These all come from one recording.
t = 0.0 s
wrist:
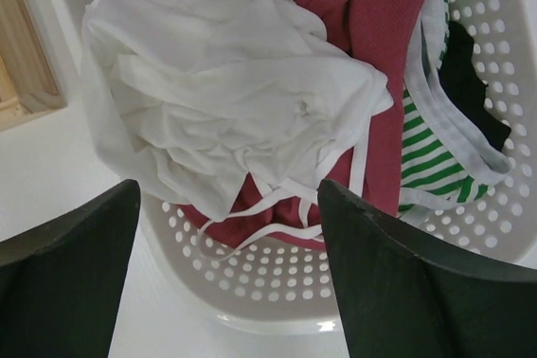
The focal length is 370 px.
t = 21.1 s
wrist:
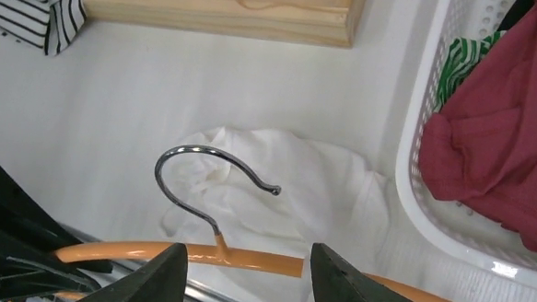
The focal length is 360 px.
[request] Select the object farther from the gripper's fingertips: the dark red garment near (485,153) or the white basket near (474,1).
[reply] the white basket
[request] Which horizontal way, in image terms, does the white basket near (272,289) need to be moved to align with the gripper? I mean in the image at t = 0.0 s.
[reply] left
